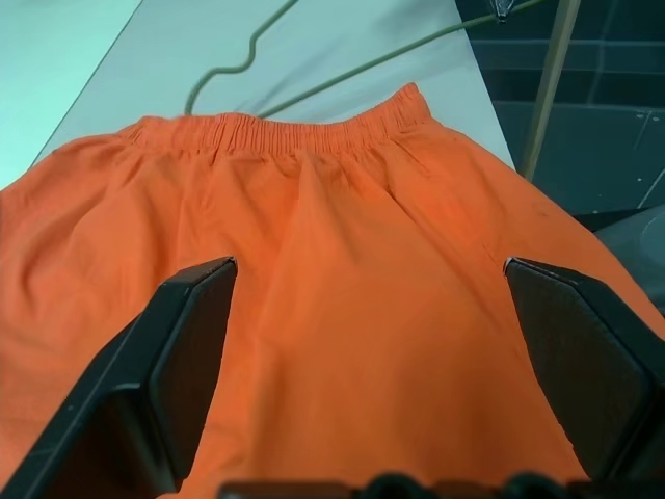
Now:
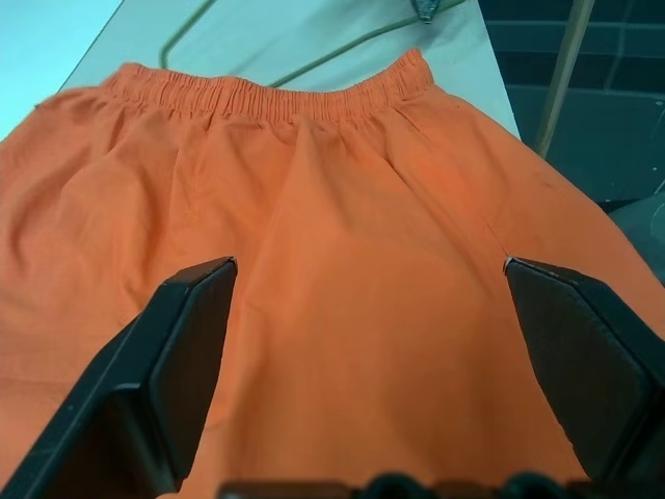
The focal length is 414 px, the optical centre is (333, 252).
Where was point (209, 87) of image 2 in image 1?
[213, 125]
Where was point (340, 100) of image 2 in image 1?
[340, 133]
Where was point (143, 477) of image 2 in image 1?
on the gripper
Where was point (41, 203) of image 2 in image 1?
[51, 241]
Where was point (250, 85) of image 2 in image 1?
[252, 120]
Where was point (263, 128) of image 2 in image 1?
[266, 162]
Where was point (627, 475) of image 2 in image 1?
on the gripper
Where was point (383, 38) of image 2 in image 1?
[378, 70]
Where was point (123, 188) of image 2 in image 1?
[132, 225]
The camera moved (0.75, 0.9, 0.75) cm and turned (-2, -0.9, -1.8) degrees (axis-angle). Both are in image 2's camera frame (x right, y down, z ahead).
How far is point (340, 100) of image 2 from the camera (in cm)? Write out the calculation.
In image 1: (340, 133)
Lens distortion: small
With the camera's turn undone = (340, 133) rotated by (2, 0.9, 1.8) degrees = (351, 118)
Parallax in y = 118 - 100 = 18 px
Pixels from centre = 118 - 252 = -134 px
Depth = (focal length * move down - pixels from centre * move ahead) / parallax = (414 * 0.9 - (-134) * 0.75) / 18 = (372.6 - (-100.5)) / 18 = 473.1 / 18 = 26.3 cm
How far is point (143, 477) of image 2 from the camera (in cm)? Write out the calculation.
In image 1: it moves with the camera, so can't triangulate
Depth by eye ~ 6.5 cm
